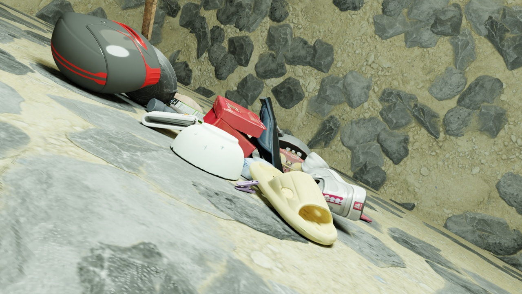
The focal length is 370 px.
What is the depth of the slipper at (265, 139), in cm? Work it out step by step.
Opposite edges: (268, 97), (278, 170)
Physical size across the line of sight ~ 19.5 cm
Size in the image = sqrt((278 - 268)**2 + (170 - 97)**2) = 74 px
Depth = focal length * physical size / size in the image = 370 * 19.5 / 74 = 97.5 cm
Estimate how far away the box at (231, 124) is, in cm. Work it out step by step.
Opposite edges: (209, 109), (255, 148)
Physical size across the line of sight ~ 15.0 cm
Size in the image = sqrt((255 - 209)**2 + (148 - 109)**2) = 60 px
Depth = focal length * physical size / size in the image = 370 * 15.0 / 60 = 92.5 cm
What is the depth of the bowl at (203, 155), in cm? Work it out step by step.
Opposite edges: (177, 135), (242, 168)
Physical size across the line of sight ~ 14.9 cm
Size in the image = sqrt((242 - 177)**2 + (168 - 135)**2) = 73 px
Depth = focal length * physical size / size in the image = 370 * 14.9 / 73 = 75.5 cm
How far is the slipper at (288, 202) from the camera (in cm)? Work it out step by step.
Opposite edges: (260, 161), (329, 245)
Physical size across the line of sight ~ 20.4 cm
Size in the image = sqrt((329 - 260)**2 + (245 - 161)**2) = 109 px
Depth = focal length * physical size / size in the image = 370 * 20.4 / 109 = 69.2 cm
